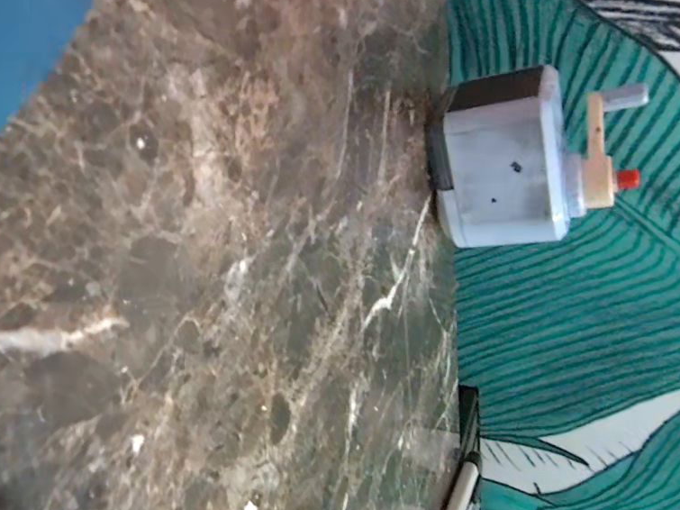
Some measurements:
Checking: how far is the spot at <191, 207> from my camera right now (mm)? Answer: About 146 mm
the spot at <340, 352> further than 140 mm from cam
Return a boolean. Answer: True
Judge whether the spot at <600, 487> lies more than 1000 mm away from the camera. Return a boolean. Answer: False
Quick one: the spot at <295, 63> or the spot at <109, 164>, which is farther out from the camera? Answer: The spot at <295, 63>
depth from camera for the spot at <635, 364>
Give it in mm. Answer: About 561 mm
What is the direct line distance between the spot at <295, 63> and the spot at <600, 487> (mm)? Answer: About 533 mm
